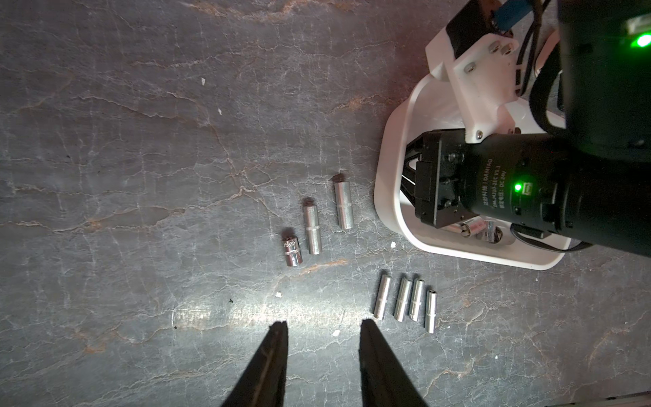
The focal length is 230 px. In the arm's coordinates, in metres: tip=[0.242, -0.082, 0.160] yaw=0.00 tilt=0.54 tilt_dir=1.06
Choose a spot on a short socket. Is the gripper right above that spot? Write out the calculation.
Short socket: pixel (292, 250)
Where the gripper would land: (283, 252)
Gap right in the image ≈ 0.009 m
Gap up in the image ≈ 0.003 m
Image right, in the arm's axes = (cos(yaw), sin(yaw)) = (cos(0.00), sin(0.00)) = (1.000, 0.000)
Image up, in the arm's axes = (-sin(yaw), cos(yaw)) = (0.000, 1.000)
Move = gap right * image right + gap up * image up = 0.009 * (1.000, 0.000) + 0.003 * (0.000, 1.000) = (0.009, 0.003) m
Target = tip + move = (0.242, -0.082) + (0.009, 0.003) = (0.251, -0.079) m
Distance to move = sqrt(0.009^2 + 0.003^2) = 0.009 m
Lined up (within 0.02 m)? 0.009 < 0.02, so yes
